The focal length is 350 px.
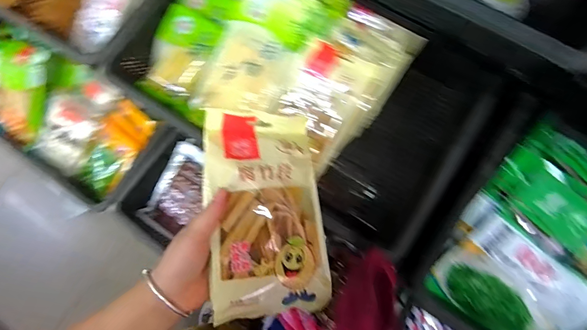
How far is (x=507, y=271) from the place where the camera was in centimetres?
47.6

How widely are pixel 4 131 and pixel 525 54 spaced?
1.093 m

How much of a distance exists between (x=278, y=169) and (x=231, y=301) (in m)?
0.136

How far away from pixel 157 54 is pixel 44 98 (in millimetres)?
364

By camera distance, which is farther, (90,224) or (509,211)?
(90,224)

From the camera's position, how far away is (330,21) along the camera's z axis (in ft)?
1.859

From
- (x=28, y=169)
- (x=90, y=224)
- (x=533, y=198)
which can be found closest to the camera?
(x=533, y=198)

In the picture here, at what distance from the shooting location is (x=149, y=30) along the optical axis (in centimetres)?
64.6

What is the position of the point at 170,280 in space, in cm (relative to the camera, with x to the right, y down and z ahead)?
(-11.5, 10.8, 32.6)

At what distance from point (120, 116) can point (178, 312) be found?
59.7cm

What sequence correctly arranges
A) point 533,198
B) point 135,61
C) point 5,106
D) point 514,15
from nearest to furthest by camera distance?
point 514,15 → point 533,198 → point 135,61 → point 5,106

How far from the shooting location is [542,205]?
0.462 metres

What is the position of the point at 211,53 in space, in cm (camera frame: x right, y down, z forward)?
(-14.9, -20.3, 63.3)

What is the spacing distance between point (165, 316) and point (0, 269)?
6.464ft

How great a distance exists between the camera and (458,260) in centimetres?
51.0

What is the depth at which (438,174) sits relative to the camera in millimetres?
519

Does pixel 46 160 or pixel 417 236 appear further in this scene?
pixel 46 160

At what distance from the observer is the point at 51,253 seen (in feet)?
6.085

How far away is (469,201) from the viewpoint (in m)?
0.511

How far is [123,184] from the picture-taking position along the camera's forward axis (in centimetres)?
79.0

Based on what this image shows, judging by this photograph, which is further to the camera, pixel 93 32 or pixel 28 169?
pixel 28 169

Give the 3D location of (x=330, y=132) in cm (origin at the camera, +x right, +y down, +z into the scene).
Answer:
(5.8, -5.1, 54.9)

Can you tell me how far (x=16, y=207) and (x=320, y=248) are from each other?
194.7 cm
